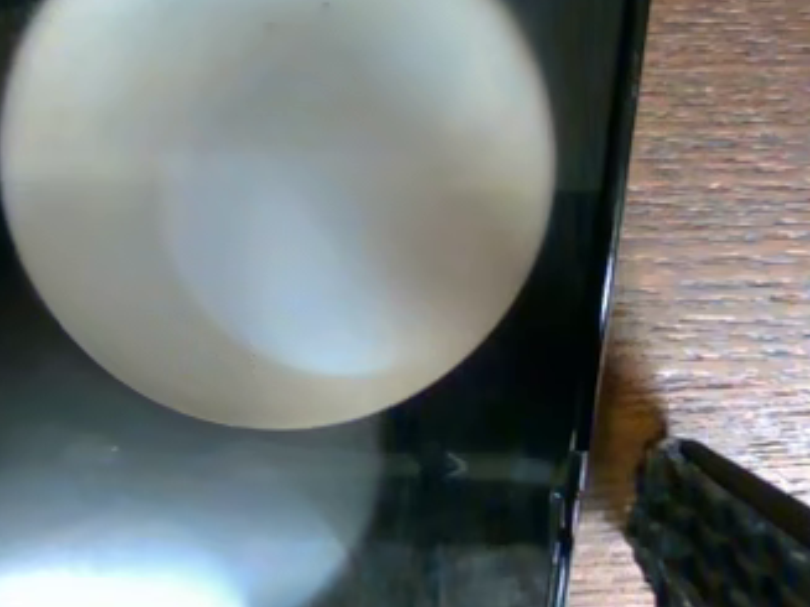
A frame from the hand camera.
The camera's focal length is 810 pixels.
Distance and direction, both horizontal and vertical, from the gripper's aim to the phone at pixel <149, 516>?

I'd say 1.9 cm left and 0.6 cm down.

